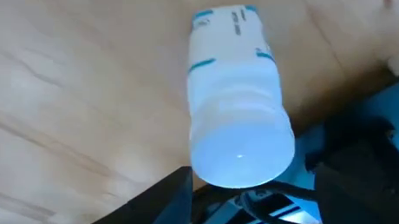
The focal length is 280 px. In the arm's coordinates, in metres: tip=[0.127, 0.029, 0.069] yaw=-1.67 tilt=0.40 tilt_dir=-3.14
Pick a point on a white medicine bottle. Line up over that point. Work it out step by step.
White medicine bottle: pixel (235, 98)
Going straight down, the gripper lands at: (259, 177)
Gap right in the image ≈ -0.009 m
Gap up in the image ≈ 0.028 m
Image right, in the arm's axes = (cos(yaw), sin(yaw)) = (cos(-1.67), sin(-1.67)) = (-0.099, -0.995)
Image up, in the arm's axes = (-sin(yaw), cos(yaw)) = (0.995, -0.099)
Move = gap right · image right + gap up · image up = -0.009 · (-0.099, -0.995) + 0.028 · (0.995, -0.099) = (0.029, 0.006) m
Goal = tip + move = (0.127, 0.029) + (0.029, 0.006) = (0.156, 0.035) m
Distance to move = √(0.029² + 0.006²) = 0.030 m
Lined up before the move (within 0.02 m)? 0.030 ≥ 0.02, so no
